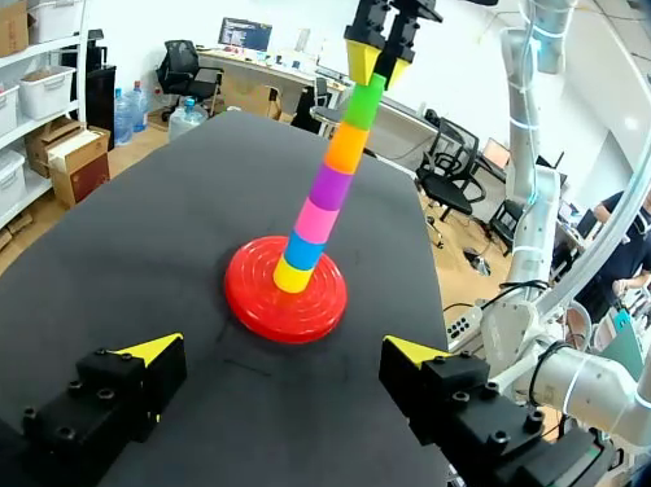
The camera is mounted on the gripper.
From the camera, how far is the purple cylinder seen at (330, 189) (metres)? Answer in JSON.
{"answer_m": 0.268}
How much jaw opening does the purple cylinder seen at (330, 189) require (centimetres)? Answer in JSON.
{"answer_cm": 3.4}
